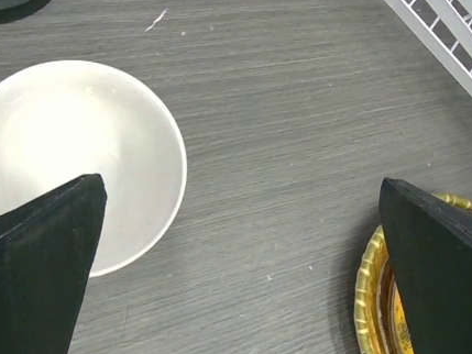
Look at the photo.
Q1. Which way should the white bowl at 72,120 slide to get farther from the centre of the photo, right or left?
A1. left

Q2. If a marble started at the white bowl at 72,120 and rolled straight toward the left edge of the photo, would it cross the photo's centre line?
A2. no

